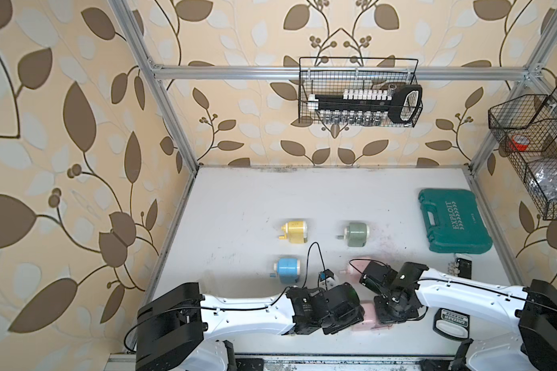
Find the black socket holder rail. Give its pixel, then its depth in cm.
(402, 101), 84.7 cm
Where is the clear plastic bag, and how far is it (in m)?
(542, 180), 0.715 m
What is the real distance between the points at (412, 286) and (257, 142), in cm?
82.7
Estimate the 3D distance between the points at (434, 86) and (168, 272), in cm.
107.2
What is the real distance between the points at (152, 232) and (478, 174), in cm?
127.9
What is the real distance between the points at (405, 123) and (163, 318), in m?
0.80
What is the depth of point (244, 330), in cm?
49.2
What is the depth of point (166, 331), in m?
0.45
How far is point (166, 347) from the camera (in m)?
0.42
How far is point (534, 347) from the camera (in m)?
0.43
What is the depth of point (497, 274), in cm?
93.7
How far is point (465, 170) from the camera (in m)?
1.24
